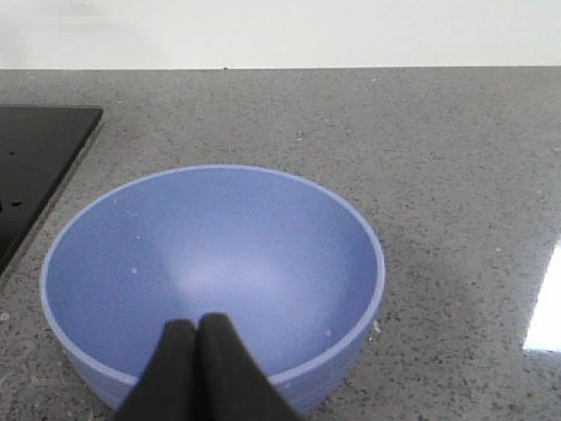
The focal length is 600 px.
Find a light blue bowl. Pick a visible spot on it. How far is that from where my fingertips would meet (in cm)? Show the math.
Where the fingertips would meet: pixel (203, 361), depth ≈ 11.7 cm
Light blue bowl: pixel (262, 247), depth ≈ 33.4 cm
Ahead = object depth - fingertip depth = 33.4 - 11.7 = 21.7 cm
Right of the fingertips ≈ 3.4 cm
Down from the fingertips ≈ -0.5 cm
Distance = sqrt(ahead^2 + right^2 + down^2) = sqrt(21.7^2 + 3.4^2 + (-0.5)^2) = 22.0 cm
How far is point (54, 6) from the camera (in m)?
0.618
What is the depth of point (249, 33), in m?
0.608
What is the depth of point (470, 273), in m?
0.351
